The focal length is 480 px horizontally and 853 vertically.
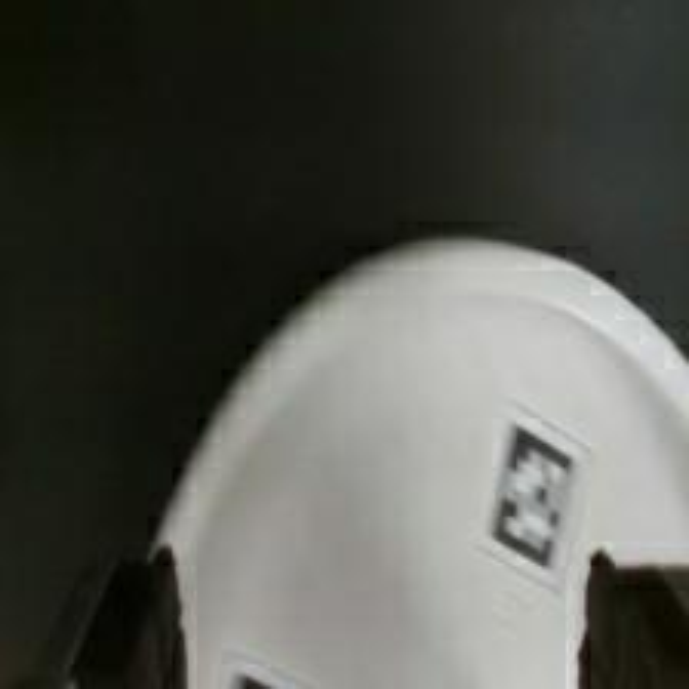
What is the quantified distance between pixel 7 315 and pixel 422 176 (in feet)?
0.37

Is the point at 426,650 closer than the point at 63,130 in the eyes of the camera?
No

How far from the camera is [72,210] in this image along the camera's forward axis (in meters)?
0.13

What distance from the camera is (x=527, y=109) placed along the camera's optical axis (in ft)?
0.45

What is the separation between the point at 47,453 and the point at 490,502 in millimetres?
123

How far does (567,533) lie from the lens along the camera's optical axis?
0.15 metres

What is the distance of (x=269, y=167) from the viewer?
131 mm

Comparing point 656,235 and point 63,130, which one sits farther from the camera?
point 656,235

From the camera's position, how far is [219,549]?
135mm

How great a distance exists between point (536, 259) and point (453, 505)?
46 millimetres

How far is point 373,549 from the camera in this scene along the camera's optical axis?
0.14m

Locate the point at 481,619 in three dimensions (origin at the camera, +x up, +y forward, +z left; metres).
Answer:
(-0.047, 0.146, -0.040)

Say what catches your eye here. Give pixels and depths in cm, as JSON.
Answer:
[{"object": "disc", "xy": [401, 432], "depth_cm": 13.8}]

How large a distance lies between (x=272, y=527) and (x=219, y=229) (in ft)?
0.16

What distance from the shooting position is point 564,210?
14.1 centimetres

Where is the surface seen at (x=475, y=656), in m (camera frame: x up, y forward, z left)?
(-0.054, 0.147, -0.038)

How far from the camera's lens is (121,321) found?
0.425 ft
